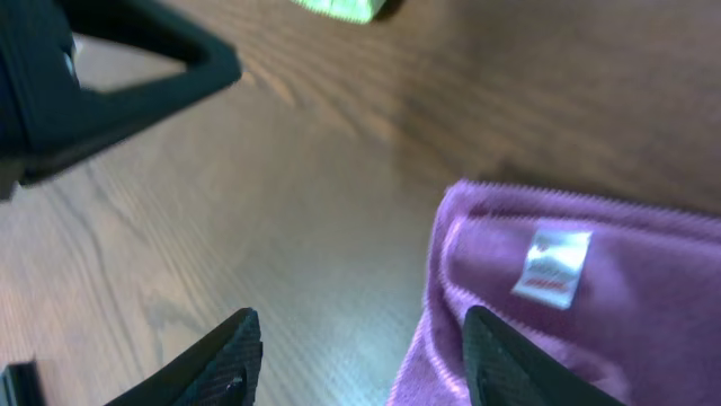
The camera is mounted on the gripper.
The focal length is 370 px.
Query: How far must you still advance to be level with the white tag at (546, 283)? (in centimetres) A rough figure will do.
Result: 5
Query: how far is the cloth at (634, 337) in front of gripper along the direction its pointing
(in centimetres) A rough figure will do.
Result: 4
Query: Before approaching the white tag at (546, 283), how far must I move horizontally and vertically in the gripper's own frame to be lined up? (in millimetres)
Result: right by 80, down by 24
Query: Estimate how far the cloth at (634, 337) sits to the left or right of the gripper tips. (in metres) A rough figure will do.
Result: right by 0.12
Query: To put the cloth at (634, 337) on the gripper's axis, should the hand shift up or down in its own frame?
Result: down
